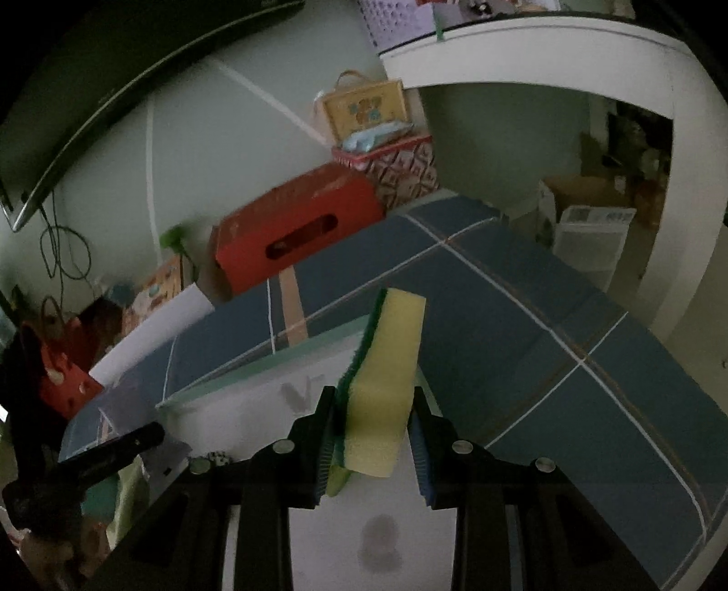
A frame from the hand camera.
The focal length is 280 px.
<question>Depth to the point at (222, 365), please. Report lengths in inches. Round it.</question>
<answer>Roughly 12 inches.</answer>
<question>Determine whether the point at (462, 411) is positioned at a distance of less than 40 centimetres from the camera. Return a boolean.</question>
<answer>True</answer>
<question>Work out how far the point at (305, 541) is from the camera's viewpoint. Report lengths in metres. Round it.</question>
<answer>Roughly 0.16 metres.</answer>
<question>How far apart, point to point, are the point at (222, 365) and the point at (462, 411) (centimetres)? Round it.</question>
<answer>Roughly 28 centimetres.</answer>
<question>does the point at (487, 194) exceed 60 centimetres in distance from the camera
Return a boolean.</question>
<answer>True</answer>
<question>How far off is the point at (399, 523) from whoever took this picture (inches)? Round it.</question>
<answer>Roughly 6 inches.</answer>
